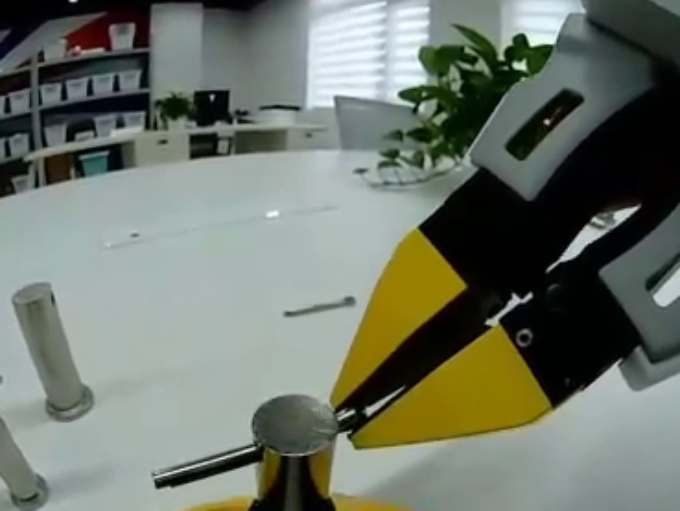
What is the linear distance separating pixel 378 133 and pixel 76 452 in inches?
54.87

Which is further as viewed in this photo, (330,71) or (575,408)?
(330,71)

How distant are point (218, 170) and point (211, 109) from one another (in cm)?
290.7

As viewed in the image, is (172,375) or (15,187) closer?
(172,375)

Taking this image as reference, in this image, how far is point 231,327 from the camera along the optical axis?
0.23 m

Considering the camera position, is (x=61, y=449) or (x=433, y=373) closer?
(x=433, y=373)

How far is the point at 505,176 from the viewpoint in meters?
0.08

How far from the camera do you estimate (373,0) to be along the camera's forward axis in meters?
3.21

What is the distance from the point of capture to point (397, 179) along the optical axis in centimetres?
77.5

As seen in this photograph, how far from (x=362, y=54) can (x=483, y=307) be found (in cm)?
393.3

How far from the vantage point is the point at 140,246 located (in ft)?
1.17

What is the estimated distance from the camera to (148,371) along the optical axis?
7.14 inches

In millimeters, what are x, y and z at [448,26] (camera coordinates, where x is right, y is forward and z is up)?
(887, 2573, 1793)

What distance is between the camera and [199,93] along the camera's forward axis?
3254 mm

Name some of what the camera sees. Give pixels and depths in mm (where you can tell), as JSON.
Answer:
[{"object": "bare pin", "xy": [48, 351], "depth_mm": 129}, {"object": "cotter pin", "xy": [205, 465]}, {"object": "upright metal pin", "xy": [295, 462], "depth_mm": 76}]

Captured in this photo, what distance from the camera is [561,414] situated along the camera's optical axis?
7.02 inches

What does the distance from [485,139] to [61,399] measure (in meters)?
0.19

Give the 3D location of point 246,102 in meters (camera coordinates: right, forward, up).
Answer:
(-1.294, 5.363, 2.312)
